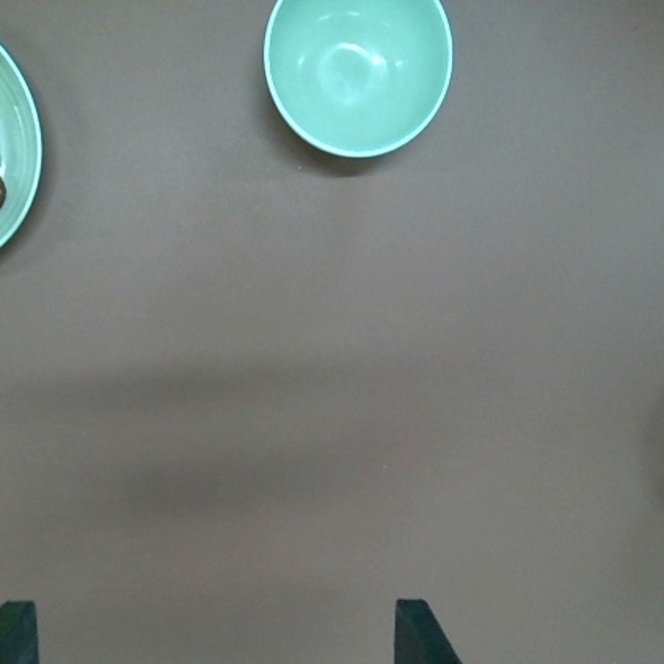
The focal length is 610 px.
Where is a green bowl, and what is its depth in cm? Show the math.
Pixel: (357, 69)
Endpoints: (267, 78), (449, 78)
Span in the image = 449 - 267 = 182 px
Real span: about 13.2 cm
Distance = focal length * real span / span in the image = 610 * 13.2 / 182 = 44.2 cm
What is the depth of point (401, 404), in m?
0.53
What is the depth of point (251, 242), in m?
0.49
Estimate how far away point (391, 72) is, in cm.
46.4
